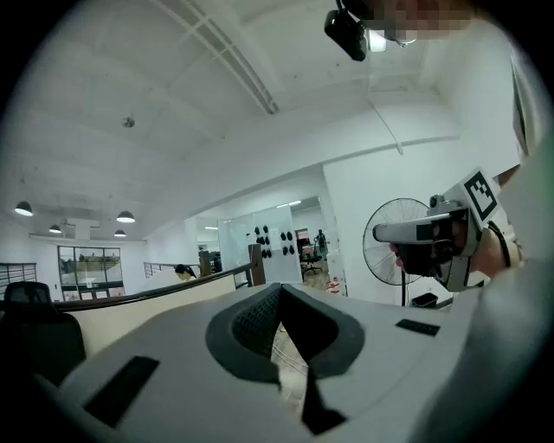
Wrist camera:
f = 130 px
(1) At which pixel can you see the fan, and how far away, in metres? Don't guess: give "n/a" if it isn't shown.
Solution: x=384, y=265, 1.0 m
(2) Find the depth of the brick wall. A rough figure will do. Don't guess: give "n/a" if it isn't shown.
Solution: n/a
